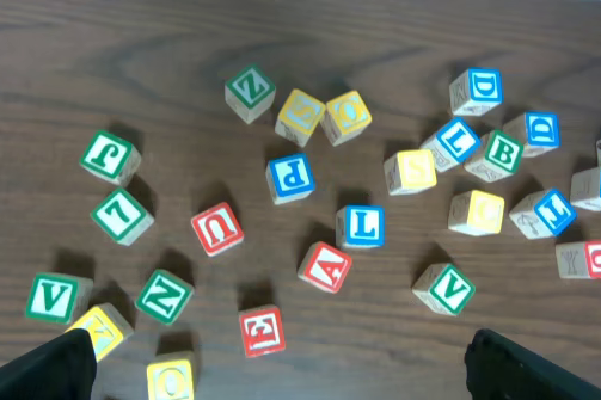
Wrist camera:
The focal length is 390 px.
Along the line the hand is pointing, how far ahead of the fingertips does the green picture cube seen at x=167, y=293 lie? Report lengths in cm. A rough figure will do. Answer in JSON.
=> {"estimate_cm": 15}
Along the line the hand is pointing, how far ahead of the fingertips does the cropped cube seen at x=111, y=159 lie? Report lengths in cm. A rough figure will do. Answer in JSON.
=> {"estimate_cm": 20}
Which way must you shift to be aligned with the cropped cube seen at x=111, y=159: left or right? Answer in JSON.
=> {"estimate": "left"}
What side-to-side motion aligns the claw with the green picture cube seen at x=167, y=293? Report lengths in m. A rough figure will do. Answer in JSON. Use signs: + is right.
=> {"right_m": -0.08}
